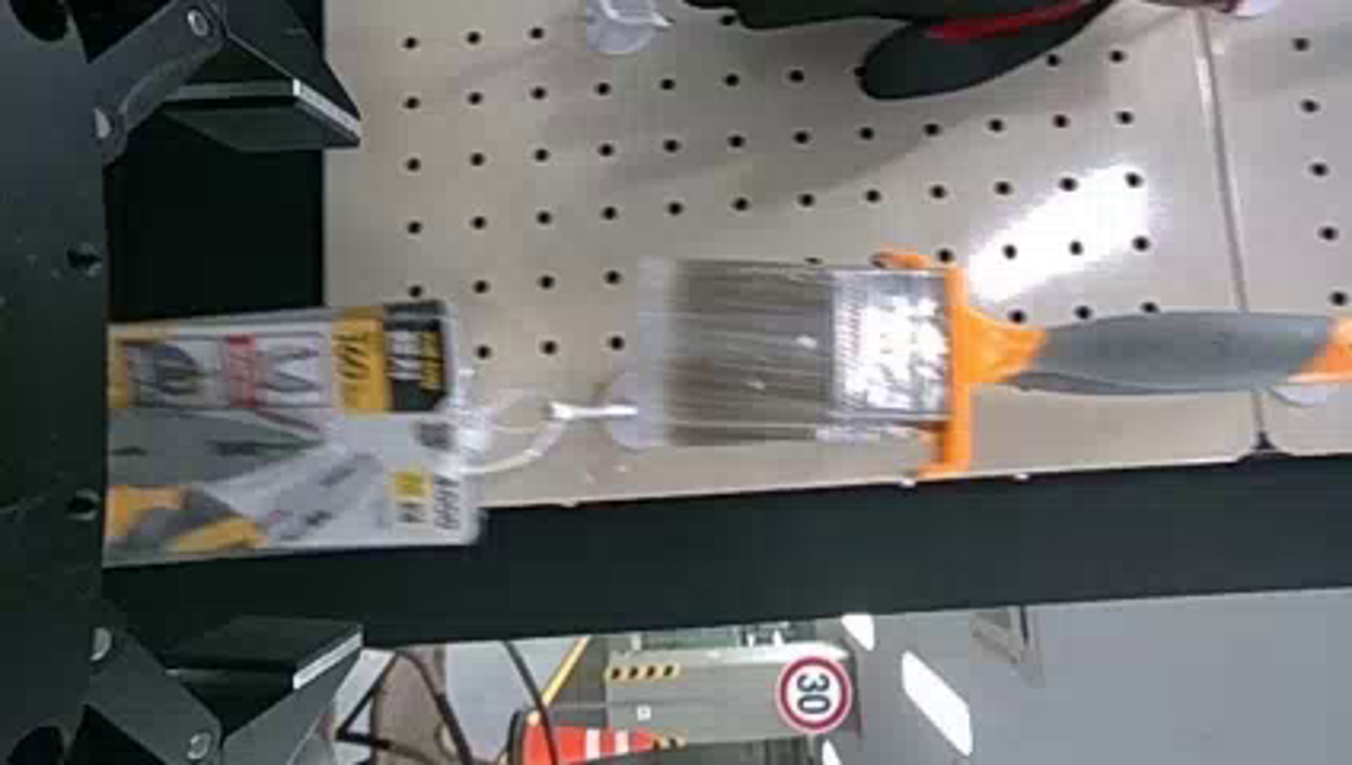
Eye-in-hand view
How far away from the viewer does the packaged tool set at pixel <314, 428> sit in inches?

8.2 inches

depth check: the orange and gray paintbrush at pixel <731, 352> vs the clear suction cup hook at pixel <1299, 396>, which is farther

the clear suction cup hook

